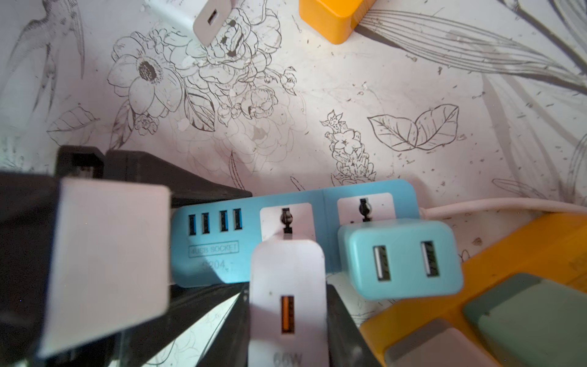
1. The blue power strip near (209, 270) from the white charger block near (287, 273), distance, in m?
0.064
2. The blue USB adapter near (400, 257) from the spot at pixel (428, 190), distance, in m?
0.100
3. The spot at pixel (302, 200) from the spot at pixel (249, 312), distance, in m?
0.055
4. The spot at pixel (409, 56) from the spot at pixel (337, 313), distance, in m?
0.186
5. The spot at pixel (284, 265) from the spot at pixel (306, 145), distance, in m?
0.110
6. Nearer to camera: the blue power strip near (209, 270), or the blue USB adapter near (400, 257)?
blue USB adapter
